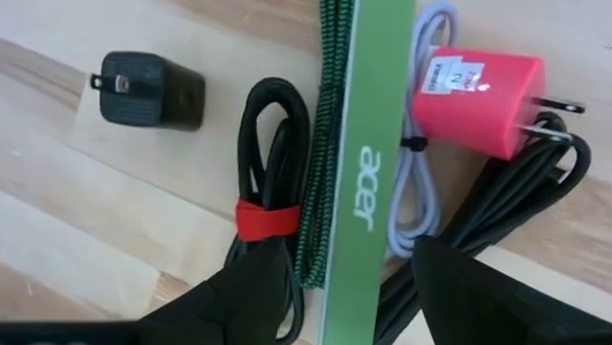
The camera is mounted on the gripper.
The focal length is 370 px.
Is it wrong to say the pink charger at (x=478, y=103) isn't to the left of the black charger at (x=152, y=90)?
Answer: no
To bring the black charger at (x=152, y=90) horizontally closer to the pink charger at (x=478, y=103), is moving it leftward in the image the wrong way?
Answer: yes
